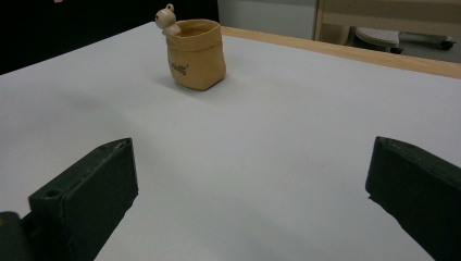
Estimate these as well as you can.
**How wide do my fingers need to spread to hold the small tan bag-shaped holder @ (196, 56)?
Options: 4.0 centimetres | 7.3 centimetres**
7.3 centimetres

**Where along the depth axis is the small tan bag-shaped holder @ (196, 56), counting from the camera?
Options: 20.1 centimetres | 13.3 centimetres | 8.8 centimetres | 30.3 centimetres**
30.3 centimetres

